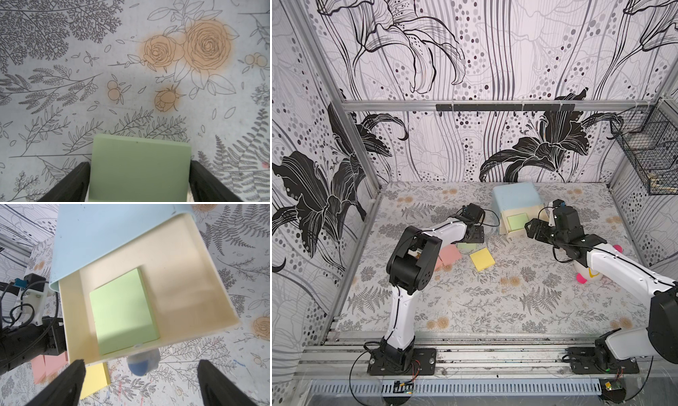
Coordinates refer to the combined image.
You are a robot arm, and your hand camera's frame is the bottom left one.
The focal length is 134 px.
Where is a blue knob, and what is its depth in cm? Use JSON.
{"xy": [143, 363], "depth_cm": 11.6}
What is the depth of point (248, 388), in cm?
17.5
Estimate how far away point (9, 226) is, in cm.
53.1
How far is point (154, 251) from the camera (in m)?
0.16
